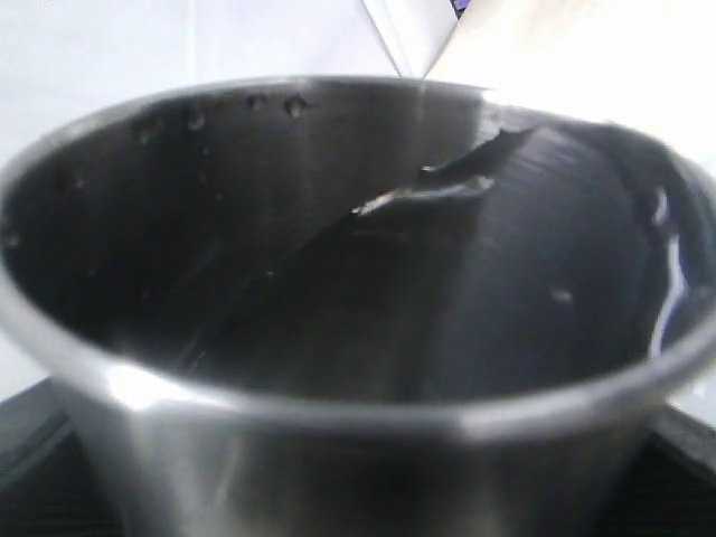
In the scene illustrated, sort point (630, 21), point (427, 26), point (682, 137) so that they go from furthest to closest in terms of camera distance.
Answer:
point (427, 26) > point (630, 21) > point (682, 137)

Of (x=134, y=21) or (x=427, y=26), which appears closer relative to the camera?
(x=134, y=21)

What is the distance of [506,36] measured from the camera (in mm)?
669

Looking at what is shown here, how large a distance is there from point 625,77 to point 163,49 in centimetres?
38.9

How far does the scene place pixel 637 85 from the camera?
17.38 inches

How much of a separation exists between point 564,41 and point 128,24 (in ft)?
1.37

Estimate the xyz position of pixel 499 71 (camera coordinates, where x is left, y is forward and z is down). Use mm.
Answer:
(-160, 616, -192)

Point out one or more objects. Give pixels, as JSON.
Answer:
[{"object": "steel cup", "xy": [336, 335]}]

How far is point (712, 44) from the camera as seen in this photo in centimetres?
42.2

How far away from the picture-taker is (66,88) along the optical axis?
0.41 metres

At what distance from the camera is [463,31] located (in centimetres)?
76.1

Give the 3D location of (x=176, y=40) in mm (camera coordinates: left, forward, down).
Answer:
(157, 486, -178)

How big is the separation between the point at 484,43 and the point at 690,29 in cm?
27.9

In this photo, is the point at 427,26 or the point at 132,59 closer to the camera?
the point at 132,59

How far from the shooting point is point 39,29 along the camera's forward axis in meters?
0.41

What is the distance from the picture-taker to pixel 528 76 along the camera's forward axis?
0.57 meters

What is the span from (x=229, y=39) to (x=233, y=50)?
1.1 cm

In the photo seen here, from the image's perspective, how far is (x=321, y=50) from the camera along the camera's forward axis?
62.0 cm
